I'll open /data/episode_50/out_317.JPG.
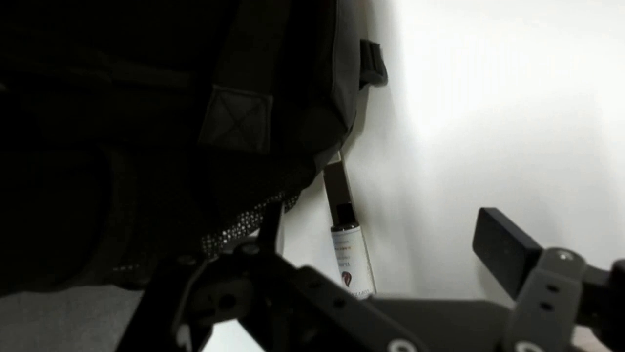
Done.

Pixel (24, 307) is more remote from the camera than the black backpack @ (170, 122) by 5.5 centimetres.
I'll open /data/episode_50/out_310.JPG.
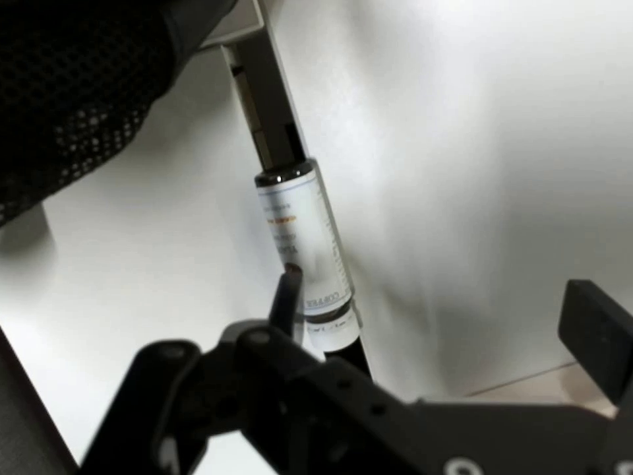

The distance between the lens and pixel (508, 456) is 8.1 centimetres.
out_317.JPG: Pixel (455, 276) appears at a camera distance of 27.7 centimetres.
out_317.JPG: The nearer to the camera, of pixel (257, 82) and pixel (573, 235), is pixel (257, 82).
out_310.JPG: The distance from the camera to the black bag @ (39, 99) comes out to 11.0 centimetres.
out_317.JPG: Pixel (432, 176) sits 28.0 centimetres from the camera.
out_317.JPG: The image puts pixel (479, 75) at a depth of 27.1 centimetres.
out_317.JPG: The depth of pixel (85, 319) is 26.7 centimetres.
